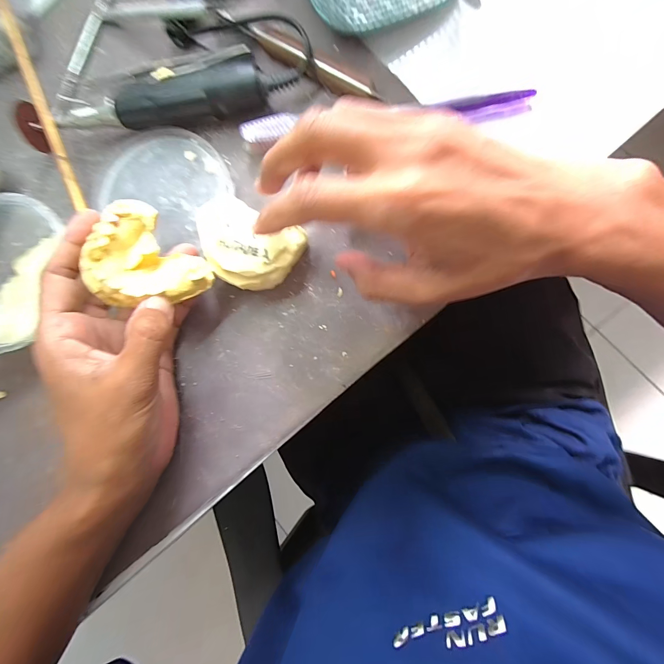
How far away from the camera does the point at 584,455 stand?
353mm

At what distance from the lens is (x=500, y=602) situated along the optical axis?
0.669ft

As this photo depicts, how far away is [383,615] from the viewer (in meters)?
0.225

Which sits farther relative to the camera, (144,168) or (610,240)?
(144,168)

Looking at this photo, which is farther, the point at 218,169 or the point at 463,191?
the point at 218,169

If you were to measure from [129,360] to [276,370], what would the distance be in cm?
8.9

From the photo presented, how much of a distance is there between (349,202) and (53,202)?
0.265 metres

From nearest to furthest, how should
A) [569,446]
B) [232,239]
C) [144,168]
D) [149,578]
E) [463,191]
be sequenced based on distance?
[463,191], [232,239], [144,168], [569,446], [149,578]

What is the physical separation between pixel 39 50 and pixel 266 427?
1.141ft

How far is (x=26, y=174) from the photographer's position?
26.3 cm

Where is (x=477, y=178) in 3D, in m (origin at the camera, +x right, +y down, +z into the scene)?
(0.061, -0.064, 0.139)

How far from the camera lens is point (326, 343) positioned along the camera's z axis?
224mm

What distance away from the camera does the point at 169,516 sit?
23.3 cm

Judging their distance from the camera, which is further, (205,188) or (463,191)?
(205,188)

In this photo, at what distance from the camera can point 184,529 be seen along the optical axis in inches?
9.13

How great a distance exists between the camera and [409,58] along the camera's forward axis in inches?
9.67

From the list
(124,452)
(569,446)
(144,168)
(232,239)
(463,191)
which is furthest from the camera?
(569,446)

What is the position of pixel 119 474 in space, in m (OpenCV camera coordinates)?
(-0.112, 0.075, 0.175)

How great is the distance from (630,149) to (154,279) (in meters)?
1.452

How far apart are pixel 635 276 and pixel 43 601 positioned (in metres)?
0.370

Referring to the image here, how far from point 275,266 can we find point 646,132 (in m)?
1.411

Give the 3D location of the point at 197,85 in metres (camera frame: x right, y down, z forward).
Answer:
(-0.087, -0.160, 0.215)

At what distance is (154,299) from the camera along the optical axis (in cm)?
18.9
